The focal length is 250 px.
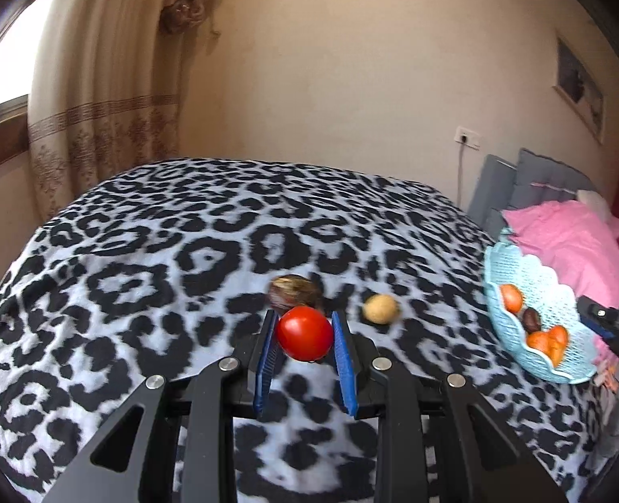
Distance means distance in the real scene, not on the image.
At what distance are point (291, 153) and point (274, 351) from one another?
46.14 inches

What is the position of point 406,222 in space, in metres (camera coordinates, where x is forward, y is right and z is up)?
(0.362, 0.150, 0.045)

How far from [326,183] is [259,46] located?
96.1 cm

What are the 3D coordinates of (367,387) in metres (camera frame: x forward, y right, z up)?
(0.072, 0.020, -0.045)

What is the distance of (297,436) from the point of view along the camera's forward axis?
0.12 m

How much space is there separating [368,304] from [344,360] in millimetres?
123

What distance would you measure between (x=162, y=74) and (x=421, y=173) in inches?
55.29

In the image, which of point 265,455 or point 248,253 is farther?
point 248,253

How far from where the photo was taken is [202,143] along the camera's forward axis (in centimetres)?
109.9

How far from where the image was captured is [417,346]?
187 millimetres

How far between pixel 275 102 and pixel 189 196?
92.0cm

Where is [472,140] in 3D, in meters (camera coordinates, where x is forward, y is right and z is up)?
(1.065, 0.918, 0.620)

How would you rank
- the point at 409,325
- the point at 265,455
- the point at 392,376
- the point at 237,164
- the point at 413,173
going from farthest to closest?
the point at 413,173
the point at 237,164
the point at 409,325
the point at 265,455
the point at 392,376

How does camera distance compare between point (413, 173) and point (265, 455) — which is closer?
point (265, 455)

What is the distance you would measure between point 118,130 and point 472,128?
5.450ft

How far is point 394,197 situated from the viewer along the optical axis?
1.489 feet

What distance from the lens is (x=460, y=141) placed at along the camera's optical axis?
107.4 centimetres

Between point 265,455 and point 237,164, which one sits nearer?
point 265,455

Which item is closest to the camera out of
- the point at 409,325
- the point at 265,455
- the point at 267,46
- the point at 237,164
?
the point at 265,455

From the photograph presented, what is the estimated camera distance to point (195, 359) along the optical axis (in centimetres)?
14.8

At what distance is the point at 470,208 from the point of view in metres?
1.25

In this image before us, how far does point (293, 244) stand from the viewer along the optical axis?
0.27 meters

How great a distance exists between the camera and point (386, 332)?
0.20 meters
